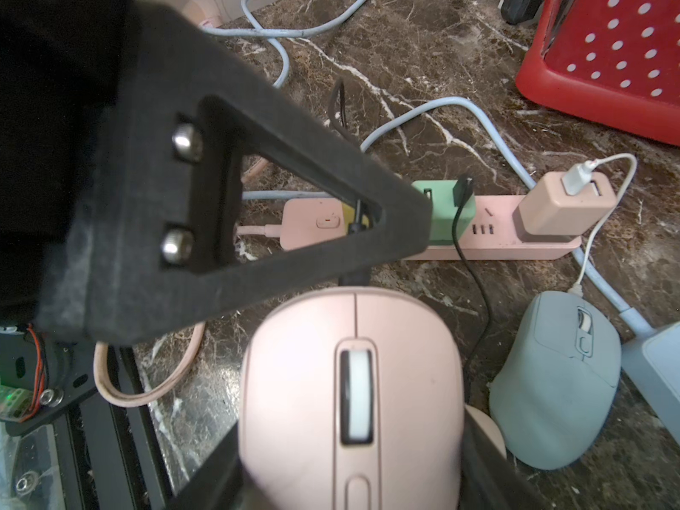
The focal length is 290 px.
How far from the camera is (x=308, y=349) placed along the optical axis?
7.0cm

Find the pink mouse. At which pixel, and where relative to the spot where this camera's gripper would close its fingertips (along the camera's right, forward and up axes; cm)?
(352, 398), offset (-0.2, -2.9, 1.9)

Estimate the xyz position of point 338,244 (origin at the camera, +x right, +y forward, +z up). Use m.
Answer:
(0.000, 0.077, 0.003)

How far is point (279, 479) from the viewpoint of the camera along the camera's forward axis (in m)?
0.066

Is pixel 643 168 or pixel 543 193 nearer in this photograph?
pixel 543 193

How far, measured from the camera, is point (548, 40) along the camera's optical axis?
26.8 cm

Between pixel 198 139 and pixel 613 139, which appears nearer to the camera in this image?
pixel 198 139

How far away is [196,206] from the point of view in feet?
0.222

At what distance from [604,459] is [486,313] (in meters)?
0.108

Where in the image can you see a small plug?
[352,279]

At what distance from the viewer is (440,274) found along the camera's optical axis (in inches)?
9.20

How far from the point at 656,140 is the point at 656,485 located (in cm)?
28.0

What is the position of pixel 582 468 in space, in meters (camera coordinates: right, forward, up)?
(0.157, 0.178, -0.129)

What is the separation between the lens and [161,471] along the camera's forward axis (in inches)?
7.96

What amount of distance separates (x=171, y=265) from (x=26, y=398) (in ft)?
0.815

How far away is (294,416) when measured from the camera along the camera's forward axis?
0.068 metres

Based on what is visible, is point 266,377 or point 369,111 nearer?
point 266,377

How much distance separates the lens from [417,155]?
0.280 metres

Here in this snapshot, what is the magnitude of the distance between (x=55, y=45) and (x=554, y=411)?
238 millimetres
